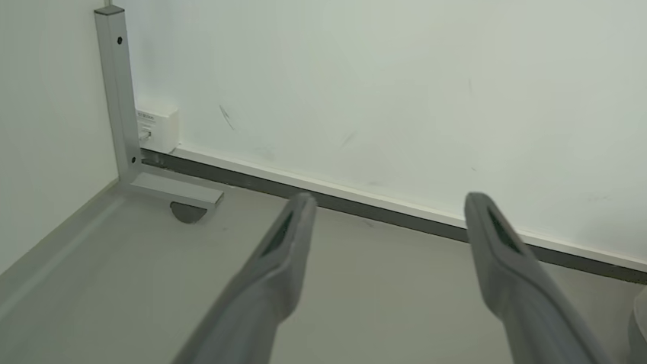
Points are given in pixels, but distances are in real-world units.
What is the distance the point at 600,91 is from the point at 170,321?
847mm

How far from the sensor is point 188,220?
0.797m

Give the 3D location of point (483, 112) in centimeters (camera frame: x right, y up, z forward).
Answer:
(31.6, 13.7, 69.6)

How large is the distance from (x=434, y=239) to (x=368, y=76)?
413 mm

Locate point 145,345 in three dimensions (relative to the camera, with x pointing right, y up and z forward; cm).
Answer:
(-25.8, -23.9, 58.5)

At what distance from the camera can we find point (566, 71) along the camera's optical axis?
61.8cm

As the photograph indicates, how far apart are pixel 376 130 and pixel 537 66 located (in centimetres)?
33.1

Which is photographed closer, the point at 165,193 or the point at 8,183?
the point at 8,183

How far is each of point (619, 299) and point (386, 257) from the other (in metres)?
0.566

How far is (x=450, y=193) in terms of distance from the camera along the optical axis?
80.9cm

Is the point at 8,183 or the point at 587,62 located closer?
the point at 8,183

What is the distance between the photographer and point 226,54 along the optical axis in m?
0.752

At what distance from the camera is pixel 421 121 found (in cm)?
73.4

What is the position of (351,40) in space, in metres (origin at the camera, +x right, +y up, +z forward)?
(0.053, 0.262, 0.683)

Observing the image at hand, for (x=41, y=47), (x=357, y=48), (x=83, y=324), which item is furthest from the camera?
(x=357, y=48)

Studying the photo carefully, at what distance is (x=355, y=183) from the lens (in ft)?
2.779

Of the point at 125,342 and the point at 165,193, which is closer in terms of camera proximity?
the point at 125,342

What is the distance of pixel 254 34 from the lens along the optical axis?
0.719m

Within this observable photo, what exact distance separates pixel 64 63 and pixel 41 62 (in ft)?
0.120

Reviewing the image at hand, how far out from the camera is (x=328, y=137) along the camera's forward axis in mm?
802

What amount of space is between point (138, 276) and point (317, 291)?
1.002ft

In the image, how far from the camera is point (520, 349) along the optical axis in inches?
2.72

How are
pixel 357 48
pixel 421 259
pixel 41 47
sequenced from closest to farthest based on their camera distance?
1. pixel 41 47
2. pixel 357 48
3. pixel 421 259
